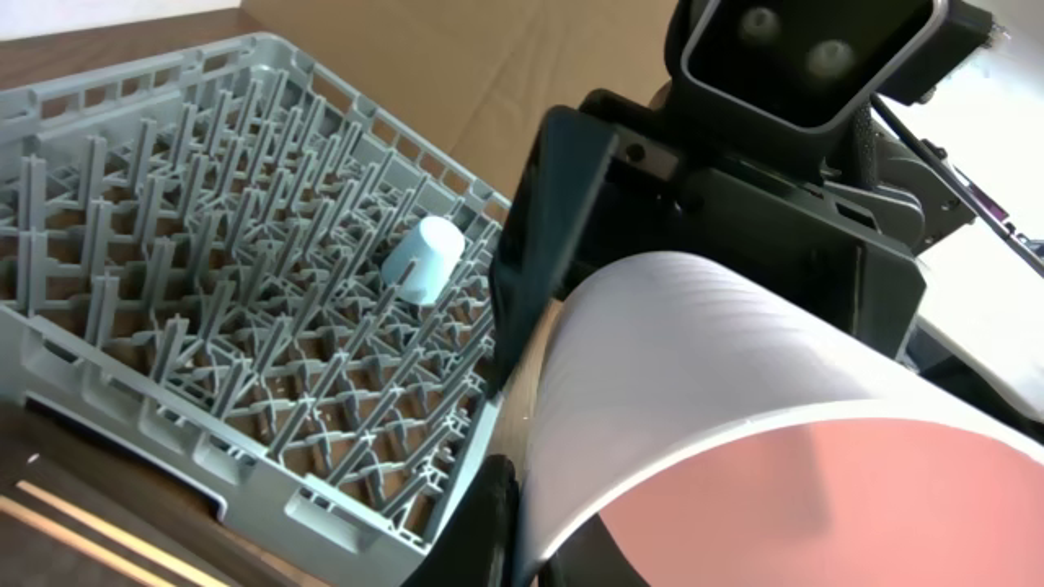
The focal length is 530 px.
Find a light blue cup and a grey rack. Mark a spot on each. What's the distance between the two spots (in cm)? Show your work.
Light blue cup: at (433, 243), depth ~ 57.0 cm
Grey rack: at (219, 186), depth ~ 56.4 cm
Offset in the image plane ~ 23.7 cm
Depth offset = 57.0 - 56.4 = 0.6 cm
Distance = sqrt(offset in the image plane**2 + depth offset**2) = sqrt(23.7**2 + 0.6**2) = 23.7 cm
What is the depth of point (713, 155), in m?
0.165
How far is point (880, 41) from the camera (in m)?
0.120
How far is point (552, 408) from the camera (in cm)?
8.7
